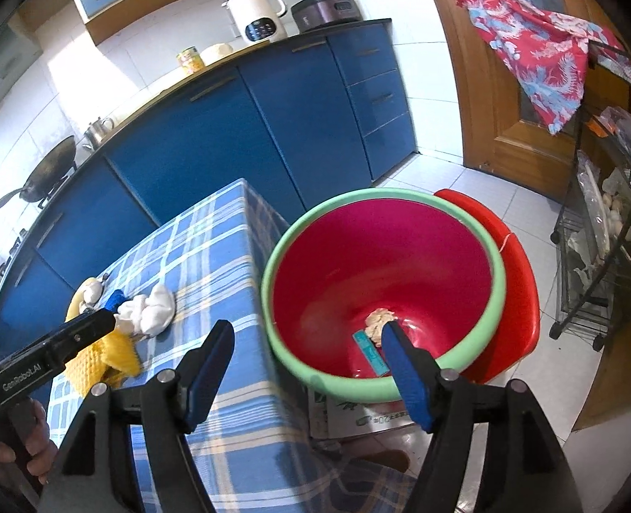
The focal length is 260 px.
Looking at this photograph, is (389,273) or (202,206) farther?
(202,206)

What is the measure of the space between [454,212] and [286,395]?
9.72 inches

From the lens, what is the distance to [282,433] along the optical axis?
14.4 cm

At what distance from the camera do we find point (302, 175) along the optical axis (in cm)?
91.9

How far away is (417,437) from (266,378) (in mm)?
549

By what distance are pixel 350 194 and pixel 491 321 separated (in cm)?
22.4

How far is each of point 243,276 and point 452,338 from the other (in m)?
0.318

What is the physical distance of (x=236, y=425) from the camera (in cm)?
15.3

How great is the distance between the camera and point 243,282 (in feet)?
0.837

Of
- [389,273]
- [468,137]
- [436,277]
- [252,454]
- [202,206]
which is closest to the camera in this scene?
[252,454]

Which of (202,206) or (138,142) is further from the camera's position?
(138,142)

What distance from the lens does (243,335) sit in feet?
0.687

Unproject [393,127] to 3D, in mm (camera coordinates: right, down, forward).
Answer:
(385, -628, 1091)

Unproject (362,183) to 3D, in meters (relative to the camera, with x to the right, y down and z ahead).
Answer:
(0.218, -0.336, 1.129)

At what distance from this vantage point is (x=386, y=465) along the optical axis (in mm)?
450

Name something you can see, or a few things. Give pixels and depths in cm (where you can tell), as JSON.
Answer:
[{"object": "wire rack", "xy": [602, 231]}, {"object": "red basin", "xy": [386, 253], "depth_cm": 35.6}]

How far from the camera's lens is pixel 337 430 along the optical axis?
0.337 m

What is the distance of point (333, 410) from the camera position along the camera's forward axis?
1.196 ft
